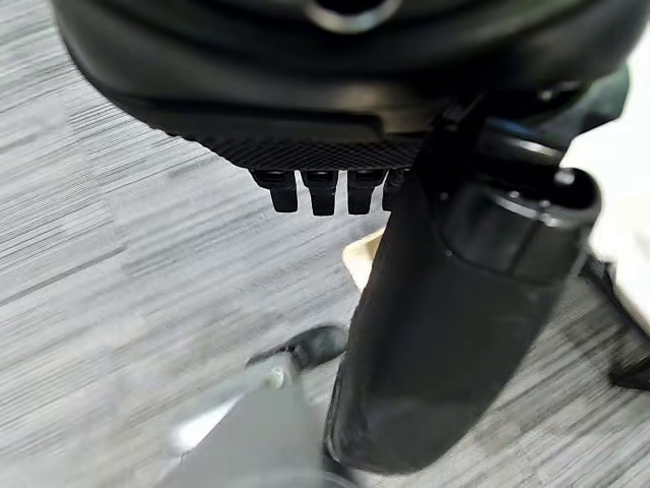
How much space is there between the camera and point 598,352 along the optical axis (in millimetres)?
627

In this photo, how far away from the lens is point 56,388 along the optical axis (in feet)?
1.713

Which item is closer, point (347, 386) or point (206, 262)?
point (347, 386)

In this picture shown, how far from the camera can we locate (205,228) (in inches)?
23.69

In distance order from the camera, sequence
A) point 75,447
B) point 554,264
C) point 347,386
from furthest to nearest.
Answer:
point 75,447 > point 347,386 > point 554,264

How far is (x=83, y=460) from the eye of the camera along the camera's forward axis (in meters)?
0.507

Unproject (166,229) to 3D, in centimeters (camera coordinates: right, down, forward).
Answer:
(-34.0, -5.5, 59.5)

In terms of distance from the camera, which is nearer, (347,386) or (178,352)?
(347,386)

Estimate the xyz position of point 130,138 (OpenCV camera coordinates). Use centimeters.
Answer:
(-43.3, -24.4, 62.8)

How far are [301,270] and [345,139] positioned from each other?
547 mm

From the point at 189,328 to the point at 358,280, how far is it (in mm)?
326

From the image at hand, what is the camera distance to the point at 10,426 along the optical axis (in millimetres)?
504

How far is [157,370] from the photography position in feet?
1.780

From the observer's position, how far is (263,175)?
0.115m

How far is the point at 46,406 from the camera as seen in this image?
1.693 feet

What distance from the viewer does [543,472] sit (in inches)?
22.42

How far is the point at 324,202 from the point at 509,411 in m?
0.624

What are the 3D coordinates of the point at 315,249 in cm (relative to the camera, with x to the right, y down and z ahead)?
(-5.1, -1.6, 61.3)

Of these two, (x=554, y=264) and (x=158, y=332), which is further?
(x=158, y=332)

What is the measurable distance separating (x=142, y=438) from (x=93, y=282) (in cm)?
29.1

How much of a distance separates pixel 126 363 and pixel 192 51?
65.0 centimetres

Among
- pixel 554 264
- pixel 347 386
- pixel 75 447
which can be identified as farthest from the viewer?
pixel 75 447

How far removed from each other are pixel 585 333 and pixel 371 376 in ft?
2.527
